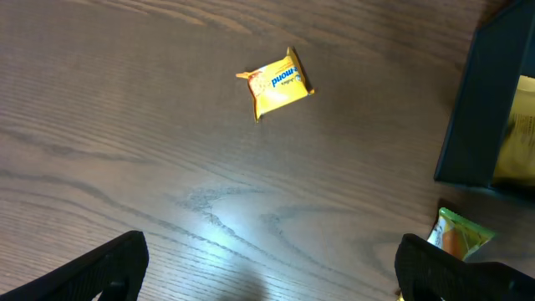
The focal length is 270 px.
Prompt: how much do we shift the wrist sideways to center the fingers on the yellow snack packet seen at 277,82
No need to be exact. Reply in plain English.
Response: Something like 9 mm to the right.

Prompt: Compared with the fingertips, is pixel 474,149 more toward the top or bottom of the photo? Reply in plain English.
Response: Pixel 474,149 is closer to the top edge than the fingertips.

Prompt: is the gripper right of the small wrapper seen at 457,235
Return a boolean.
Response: False

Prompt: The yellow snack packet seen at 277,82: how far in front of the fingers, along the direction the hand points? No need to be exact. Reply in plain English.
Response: About 231 mm.

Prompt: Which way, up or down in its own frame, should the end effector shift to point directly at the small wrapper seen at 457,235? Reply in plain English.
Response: You'd move down.

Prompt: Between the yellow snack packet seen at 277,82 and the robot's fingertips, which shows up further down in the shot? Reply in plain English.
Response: The robot's fingertips are further down in the shot.

